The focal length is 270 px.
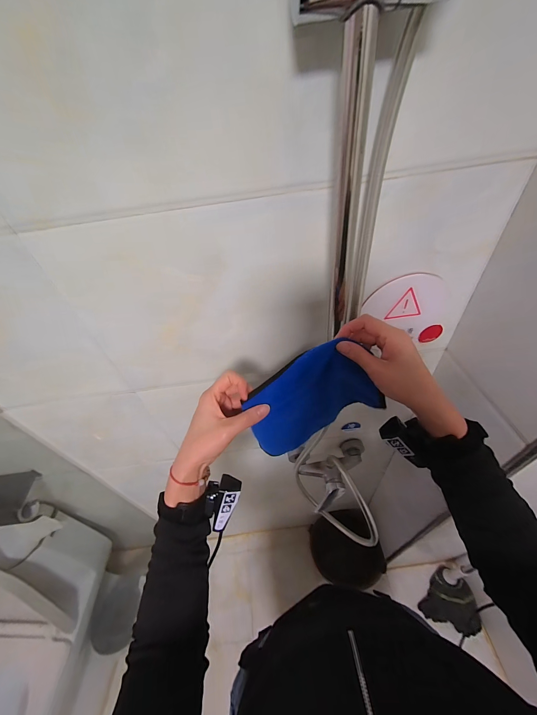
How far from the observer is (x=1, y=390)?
1.552 ft

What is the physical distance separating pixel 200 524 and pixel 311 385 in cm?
22.3

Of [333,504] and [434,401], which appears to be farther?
[333,504]

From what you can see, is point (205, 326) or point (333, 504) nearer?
point (205, 326)

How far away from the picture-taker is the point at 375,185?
0.954ft

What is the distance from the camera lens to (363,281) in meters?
0.352

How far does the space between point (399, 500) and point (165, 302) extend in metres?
0.845

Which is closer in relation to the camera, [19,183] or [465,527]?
[19,183]

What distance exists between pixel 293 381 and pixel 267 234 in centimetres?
19.0

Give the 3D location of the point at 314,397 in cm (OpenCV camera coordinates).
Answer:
(6.4, 5.5, 37.0)

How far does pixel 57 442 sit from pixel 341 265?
67.5cm

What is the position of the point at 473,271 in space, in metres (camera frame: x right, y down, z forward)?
(0.299, -0.126, 0.393)

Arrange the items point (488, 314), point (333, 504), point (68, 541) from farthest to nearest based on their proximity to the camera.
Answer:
point (68, 541) → point (333, 504) → point (488, 314)

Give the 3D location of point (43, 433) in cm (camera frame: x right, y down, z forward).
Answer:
(-47.0, 16.0, 56.4)

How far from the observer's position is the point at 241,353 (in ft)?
1.517

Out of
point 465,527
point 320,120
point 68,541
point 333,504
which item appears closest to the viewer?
point 320,120

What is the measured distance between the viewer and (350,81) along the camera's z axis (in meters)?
0.212

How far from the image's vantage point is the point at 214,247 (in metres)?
0.346

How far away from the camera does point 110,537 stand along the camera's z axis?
0.970 meters

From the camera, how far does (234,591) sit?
1018 mm

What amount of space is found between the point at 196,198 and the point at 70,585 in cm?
109.2

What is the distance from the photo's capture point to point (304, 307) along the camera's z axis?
16.58 inches

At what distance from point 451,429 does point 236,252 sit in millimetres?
328
